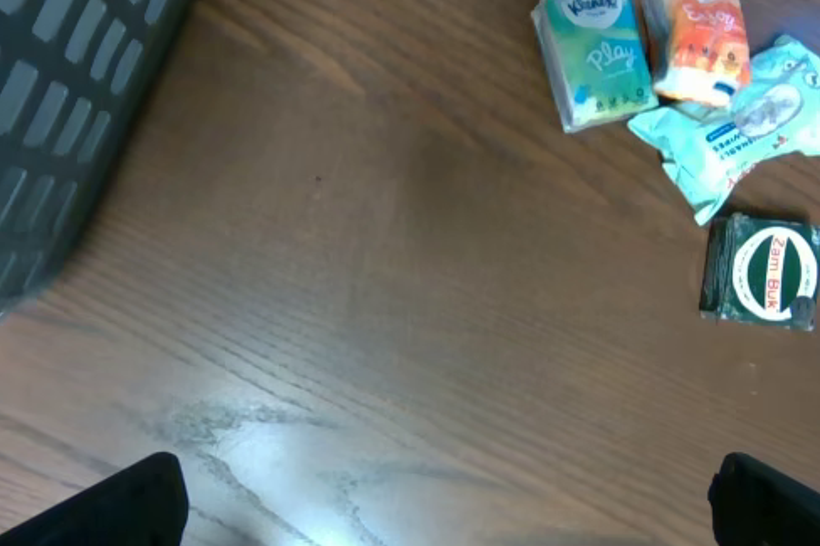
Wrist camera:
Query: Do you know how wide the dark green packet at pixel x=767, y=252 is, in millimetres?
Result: 65 millimetres
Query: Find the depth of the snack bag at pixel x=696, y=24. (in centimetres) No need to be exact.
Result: 29 centimetres
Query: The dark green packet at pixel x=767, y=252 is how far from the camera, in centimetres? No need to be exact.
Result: 32 centimetres
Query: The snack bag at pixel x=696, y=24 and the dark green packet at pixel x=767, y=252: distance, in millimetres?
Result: 137 millimetres
